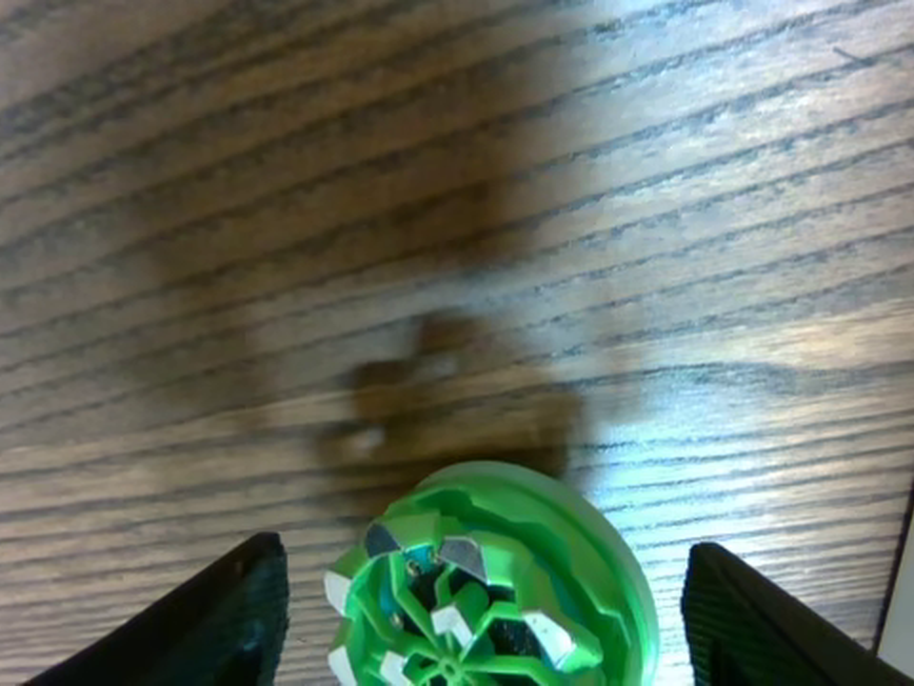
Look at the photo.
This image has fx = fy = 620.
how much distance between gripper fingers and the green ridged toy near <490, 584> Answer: About 0.6 cm straight-line.
